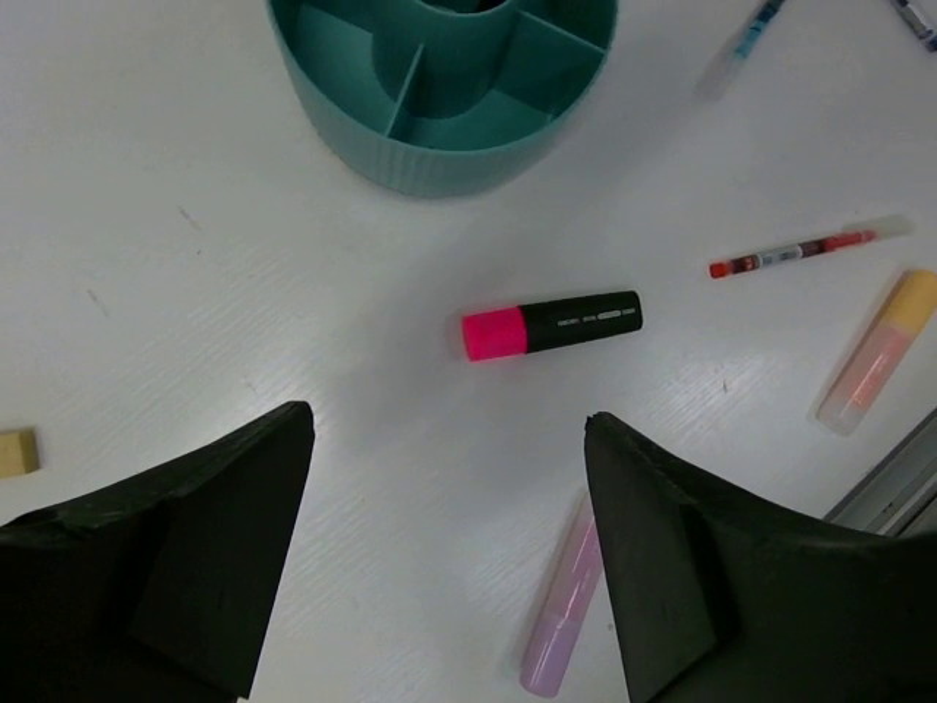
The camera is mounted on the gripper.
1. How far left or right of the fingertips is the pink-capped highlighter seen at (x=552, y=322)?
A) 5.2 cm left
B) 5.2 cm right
B)
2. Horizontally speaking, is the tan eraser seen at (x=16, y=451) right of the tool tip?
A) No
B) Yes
A)
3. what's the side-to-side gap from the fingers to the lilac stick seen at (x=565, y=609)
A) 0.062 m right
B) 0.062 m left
A)
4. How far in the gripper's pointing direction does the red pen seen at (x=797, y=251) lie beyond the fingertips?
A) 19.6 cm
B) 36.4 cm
A)
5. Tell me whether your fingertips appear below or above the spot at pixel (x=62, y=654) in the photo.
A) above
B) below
A)
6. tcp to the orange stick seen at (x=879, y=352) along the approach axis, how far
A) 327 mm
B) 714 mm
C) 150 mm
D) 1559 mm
C)
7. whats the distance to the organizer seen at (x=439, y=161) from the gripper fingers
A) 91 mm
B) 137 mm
B)
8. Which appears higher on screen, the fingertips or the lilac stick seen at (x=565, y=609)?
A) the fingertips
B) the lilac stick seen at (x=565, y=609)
A)
